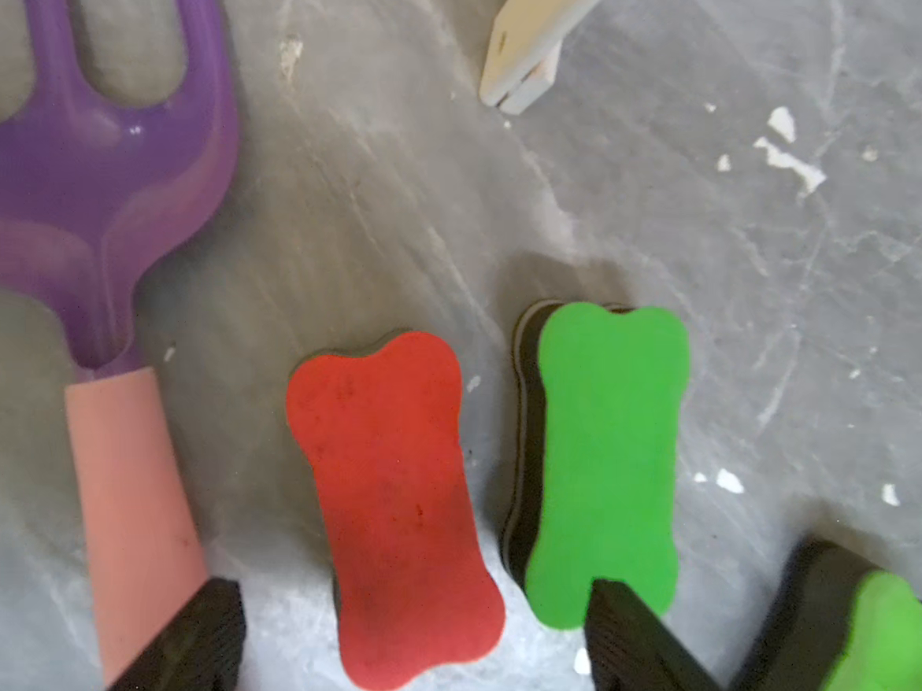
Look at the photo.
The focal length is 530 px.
* **the purple fork side relative to gripper (left/right):** Left
* **sideways offset of the green eraser seen at (856, 655) from fingertips:** Right 11 cm
* **Up/down (gripper camera) from the gripper's centerline to the green eraser seen at (856, 655):** Down
